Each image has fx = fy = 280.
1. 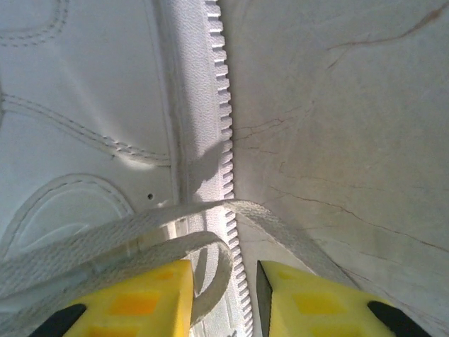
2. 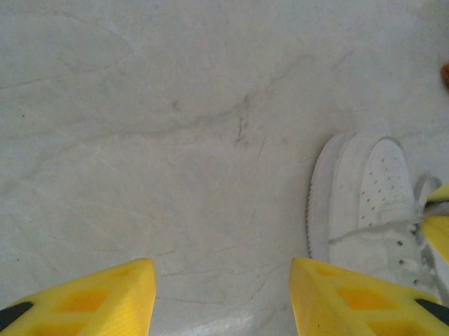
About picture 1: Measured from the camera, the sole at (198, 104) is 97 mm away.
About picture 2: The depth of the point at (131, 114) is 197 mm.
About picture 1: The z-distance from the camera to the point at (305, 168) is 97 mm.
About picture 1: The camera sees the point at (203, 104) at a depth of 99 mm.
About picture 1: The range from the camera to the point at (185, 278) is 80 mm.
